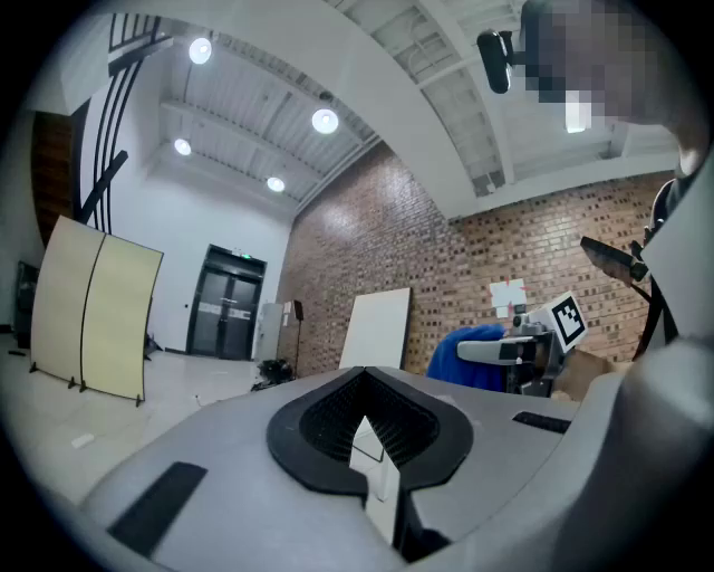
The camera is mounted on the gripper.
depth at point (231, 202): 4.3 m
depth of point (314, 350): 2.9 m
point (268, 374) z-depth: 3.0 m
depth of point (276, 270): 5.3 m
point (231, 202) → point (276, 270) length: 2.7 m
estimated depth of point (335, 179): 4.3 m
est. distance point (335, 179) to point (314, 350): 4.4 m
point (355, 237) distance from lens: 2.9 m
